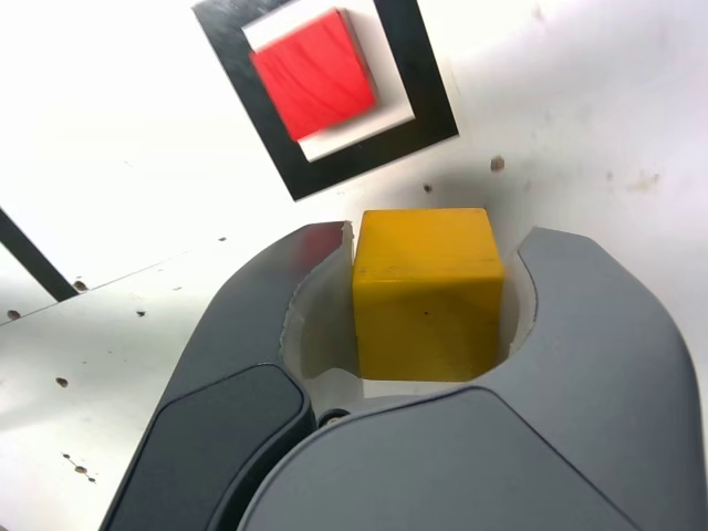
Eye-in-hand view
ok so the red cube seen at [315, 85] and the surface at [30, 79], which one is further away from the camera in this shot
surface at [30, 79]
Please report the distance between the lens and the surface at [69, 436]. Use inches. Leave out the unit.
14.8
Report the depth value at the surface at [206, 242]. Use inches. Leave out the unit.
10.5
Distance of the surface at [145, 376] from camera < 9 inches? Return a boolean.
False
How far into the scene is the surface at [368, 84], counting from the camera? Use inches. Leave out the unit.
7.0
